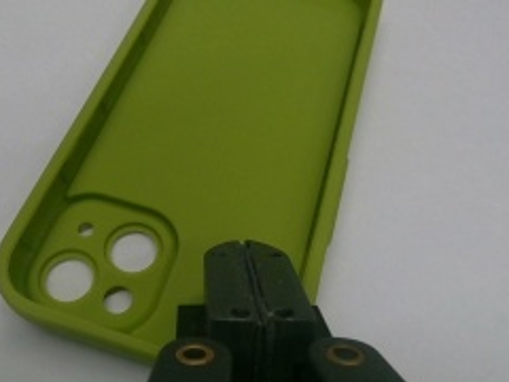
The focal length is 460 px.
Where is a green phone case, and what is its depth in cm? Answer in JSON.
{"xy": [200, 162], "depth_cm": 12.8}
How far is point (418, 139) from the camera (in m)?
0.144
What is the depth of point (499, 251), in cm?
12.7
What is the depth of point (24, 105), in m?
0.149
